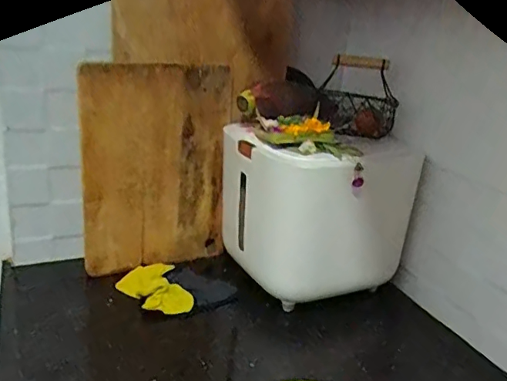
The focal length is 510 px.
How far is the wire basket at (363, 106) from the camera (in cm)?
83.2
